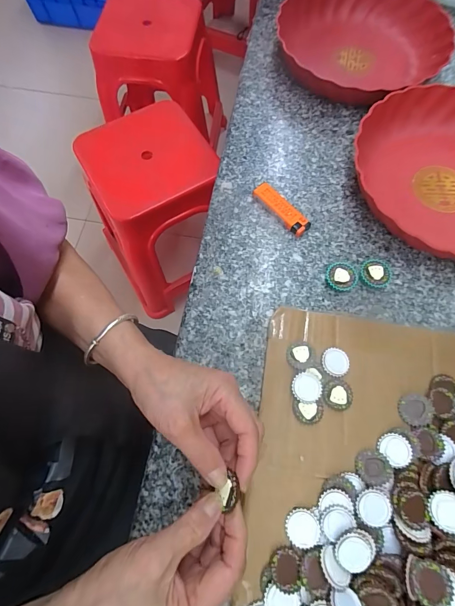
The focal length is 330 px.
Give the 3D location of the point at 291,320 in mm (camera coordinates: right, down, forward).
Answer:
(68, 17, 350)

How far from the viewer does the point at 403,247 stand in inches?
15.09

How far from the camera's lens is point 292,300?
1.204 feet

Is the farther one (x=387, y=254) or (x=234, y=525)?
(x=387, y=254)

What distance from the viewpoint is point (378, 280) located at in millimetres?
352

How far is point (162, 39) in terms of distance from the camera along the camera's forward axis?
91.1 centimetres

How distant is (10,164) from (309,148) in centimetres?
34.4

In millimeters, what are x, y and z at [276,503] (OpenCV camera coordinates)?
(44, 174, 302)

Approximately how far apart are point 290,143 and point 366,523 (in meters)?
0.427

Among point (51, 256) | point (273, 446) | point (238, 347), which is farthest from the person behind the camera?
point (238, 347)

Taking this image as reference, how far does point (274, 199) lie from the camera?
0.394 metres

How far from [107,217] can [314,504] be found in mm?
671

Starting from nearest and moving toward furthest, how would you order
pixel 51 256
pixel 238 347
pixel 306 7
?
pixel 51 256
pixel 238 347
pixel 306 7

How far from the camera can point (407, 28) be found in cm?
47.5

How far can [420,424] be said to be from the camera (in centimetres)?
31.1

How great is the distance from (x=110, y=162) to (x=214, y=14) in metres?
1.360

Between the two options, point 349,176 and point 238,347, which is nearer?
point 238,347

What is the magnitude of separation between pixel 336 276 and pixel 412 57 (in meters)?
0.395

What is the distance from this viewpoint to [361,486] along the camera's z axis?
29.5 cm

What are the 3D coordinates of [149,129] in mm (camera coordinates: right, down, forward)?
(-189, -428, 791)

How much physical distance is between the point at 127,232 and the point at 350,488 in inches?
26.22

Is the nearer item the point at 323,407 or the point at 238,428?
the point at 238,428

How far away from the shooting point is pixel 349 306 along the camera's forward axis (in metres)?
0.364
